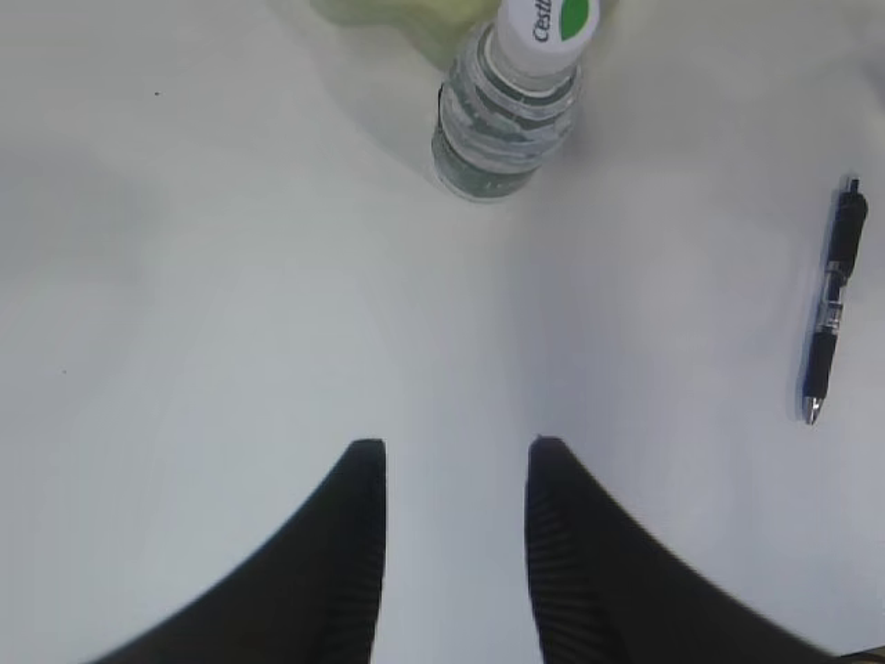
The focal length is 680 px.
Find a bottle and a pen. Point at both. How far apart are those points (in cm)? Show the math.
Bottle: pixel (508, 96), depth ~ 25.9 cm
Pen: pixel (852, 204), depth ~ 40.5 cm
Difference in the image plane ~ 21.8 cm
Depth difference = 40.5 - 25.9 = 14.6 cm
Distance = sqrt(difference in the image plane**2 + depth difference**2) = sqrt(21.8**2 + 14.6**2) = 26.2 cm
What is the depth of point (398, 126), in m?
0.396
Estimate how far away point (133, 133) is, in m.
0.386
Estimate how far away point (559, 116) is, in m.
0.273
